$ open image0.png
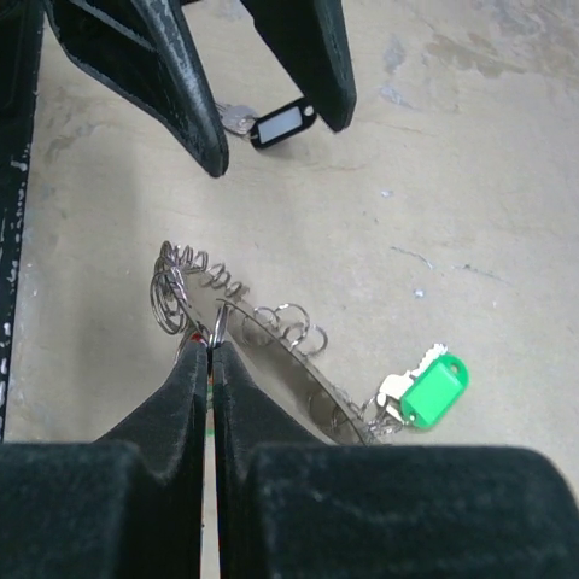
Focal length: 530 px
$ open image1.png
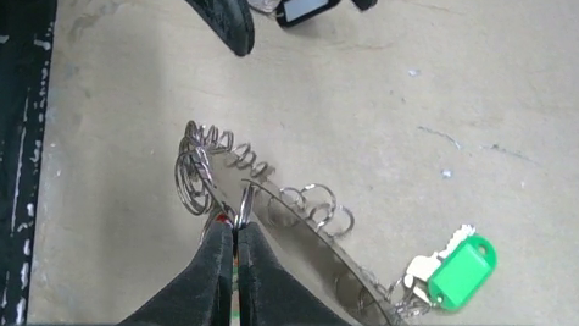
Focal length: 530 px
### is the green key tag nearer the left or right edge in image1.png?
Right

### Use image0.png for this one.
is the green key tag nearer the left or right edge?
Right

